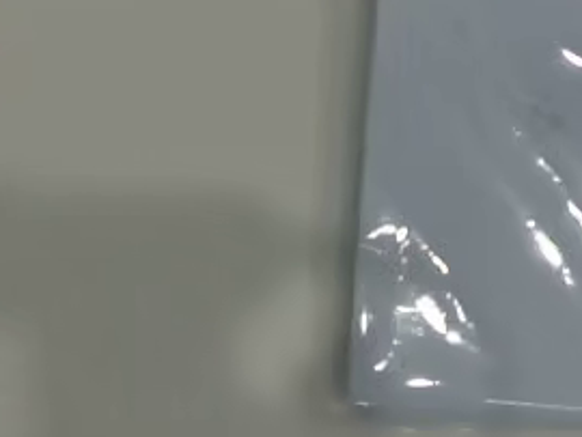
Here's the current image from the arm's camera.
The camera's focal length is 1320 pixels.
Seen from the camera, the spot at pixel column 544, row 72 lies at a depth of 35.7cm.
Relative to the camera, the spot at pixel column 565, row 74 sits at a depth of 35.8cm.
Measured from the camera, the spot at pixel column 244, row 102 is 34.9cm away.
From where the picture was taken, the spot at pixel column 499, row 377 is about 35.0cm away.
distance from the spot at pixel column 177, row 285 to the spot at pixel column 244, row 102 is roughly 5.2cm
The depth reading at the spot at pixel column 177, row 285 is 34.3cm.
